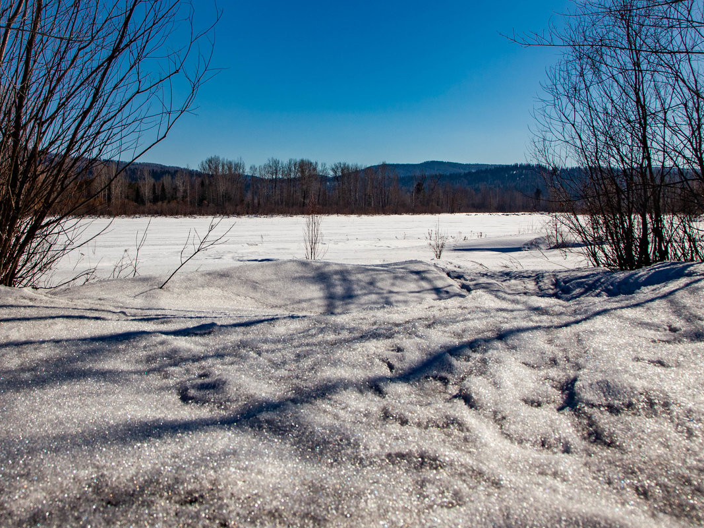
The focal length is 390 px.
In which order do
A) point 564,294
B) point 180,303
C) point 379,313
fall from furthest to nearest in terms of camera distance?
1. point 564,294
2. point 180,303
3. point 379,313

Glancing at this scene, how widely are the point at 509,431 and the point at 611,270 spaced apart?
12.7 ft

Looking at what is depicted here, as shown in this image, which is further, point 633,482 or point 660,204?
point 660,204

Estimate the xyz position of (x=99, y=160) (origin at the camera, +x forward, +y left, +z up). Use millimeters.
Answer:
(2843, 1842, 756)

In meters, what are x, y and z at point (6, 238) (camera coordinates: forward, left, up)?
(2.58, 2.30, 0.17)

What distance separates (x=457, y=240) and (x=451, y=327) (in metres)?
10.8

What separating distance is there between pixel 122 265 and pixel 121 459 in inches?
245

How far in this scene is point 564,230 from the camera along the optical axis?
1132cm

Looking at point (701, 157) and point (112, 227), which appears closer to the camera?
point (701, 157)

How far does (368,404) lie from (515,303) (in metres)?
1.87

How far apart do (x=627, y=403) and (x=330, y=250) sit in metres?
8.21

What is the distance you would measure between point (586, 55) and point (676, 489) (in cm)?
479

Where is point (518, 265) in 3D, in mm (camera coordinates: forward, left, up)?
(5987, -2539, -20)

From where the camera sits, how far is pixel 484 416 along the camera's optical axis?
1220 mm

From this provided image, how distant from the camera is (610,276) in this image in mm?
3611

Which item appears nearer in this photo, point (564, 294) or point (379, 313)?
point (379, 313)

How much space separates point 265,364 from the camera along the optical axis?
154 centimetres

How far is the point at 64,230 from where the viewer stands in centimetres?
316

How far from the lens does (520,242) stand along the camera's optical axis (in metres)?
9.98

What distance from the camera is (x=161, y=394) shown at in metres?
1.27

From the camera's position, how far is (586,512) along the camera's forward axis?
2.79 feet

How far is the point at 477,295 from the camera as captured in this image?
317 cm

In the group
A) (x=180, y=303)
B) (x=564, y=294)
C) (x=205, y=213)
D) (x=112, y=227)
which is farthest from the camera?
(x=205, y=213)
